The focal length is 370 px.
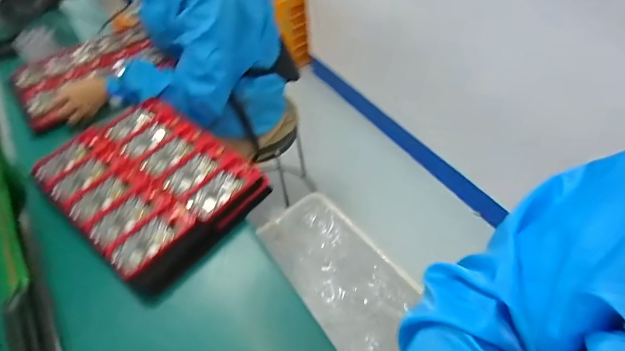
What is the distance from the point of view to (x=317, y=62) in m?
2.215

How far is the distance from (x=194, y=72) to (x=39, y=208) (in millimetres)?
376

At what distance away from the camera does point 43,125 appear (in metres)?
0.767

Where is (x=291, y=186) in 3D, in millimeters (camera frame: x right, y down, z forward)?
(-94, 51, 1675)

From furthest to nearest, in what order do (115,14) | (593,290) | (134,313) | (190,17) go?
1. (115,14)
2. (190,17)
3. (134,313)
4. (593,290)

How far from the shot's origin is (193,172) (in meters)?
0.618

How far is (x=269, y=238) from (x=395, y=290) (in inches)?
13.96

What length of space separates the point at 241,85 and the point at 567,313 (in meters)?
0.874

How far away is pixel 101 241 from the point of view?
0.555 m

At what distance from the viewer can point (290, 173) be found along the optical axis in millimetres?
1662

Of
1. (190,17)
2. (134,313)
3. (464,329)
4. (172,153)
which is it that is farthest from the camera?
(190,17)

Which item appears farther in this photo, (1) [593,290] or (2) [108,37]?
(2) [108,37]

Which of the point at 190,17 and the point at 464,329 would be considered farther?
the point at 190,17

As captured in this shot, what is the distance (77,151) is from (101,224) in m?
0.187

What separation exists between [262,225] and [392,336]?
1.416ft

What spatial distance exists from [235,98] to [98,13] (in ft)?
2.013

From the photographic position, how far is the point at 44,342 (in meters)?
0.491

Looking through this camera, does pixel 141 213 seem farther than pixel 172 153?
No

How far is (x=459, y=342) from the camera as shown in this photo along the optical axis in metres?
0.280

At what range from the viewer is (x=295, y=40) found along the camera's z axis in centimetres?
214.0

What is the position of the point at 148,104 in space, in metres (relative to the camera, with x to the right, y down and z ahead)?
(-0.325, -0.141, 0.730)

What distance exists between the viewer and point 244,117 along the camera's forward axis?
0.985 m

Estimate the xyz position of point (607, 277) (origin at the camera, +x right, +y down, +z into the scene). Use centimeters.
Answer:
(14.7, 5.1, 18.3)
